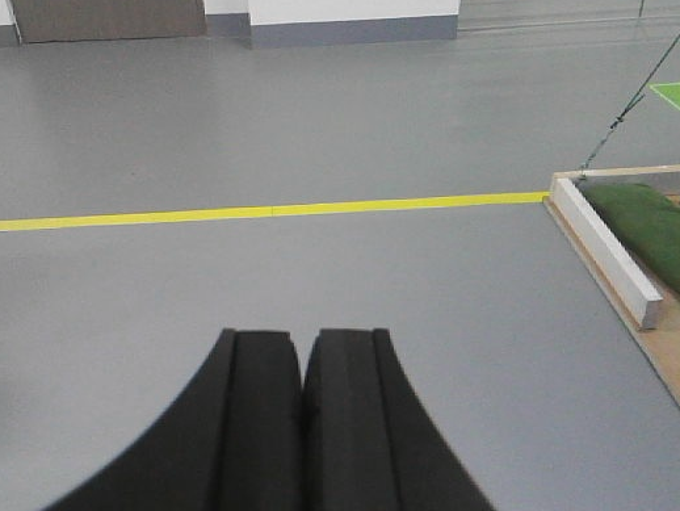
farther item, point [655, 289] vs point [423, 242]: point [423, 242]
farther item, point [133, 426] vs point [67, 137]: point [67, 137]
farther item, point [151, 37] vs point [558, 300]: point [151, 37]
